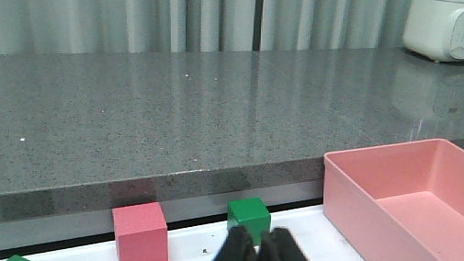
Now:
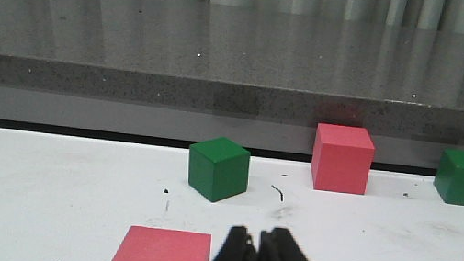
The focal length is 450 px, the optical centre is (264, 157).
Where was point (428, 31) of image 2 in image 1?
[210, 55]
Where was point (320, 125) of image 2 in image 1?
[114, 210]
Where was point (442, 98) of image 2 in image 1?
[220, 155]
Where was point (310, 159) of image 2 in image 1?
[113, 237]
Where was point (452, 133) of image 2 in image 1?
[233, 185]
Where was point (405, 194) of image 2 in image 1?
[204, 250]
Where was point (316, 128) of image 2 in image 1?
[111, 212]
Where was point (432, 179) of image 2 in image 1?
[225, 225]
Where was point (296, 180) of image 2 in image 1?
out of view
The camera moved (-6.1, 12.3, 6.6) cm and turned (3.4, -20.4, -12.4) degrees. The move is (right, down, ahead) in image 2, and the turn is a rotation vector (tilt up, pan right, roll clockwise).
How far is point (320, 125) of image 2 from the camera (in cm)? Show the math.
Same point in image 1: (114, 210)
Lens distortion: small
With the camera's turn undone = (114, 210) rotated by (-3.4, 20.4, 12.4) degrees = (268, 219)
Disparity in y = 219 - 125 = 94 px
Pixels from centre = 219 - 157 = 62 px
Depth = (focal length · move down - pixels from centre · move ahead) / disparity = (450 · 12.3 - 62 · 6.6) / 94 = (5535 - 409.2) / 94 = 5125.8 / 94 = 54.5 cm
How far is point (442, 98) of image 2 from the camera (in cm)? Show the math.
Same point in image 1: (220, 155)
Lens distortion: small
With the camera's turn undone = (220, 155) rotated by (-3.4, 20.4, 12.4) degrees = (380, 190)
Disparity in y = 190 - 98 = 92 px
Pixels from centre = 190 - 157 = 33 px
Depth = (focal length · move down - pixels from centre · move ahead) / disparity = (450 · 12.3 - 33 · 6.6) / 92 = (5535 - 217.8) / 92 = 5317.2 / 92 = 57.8 cm
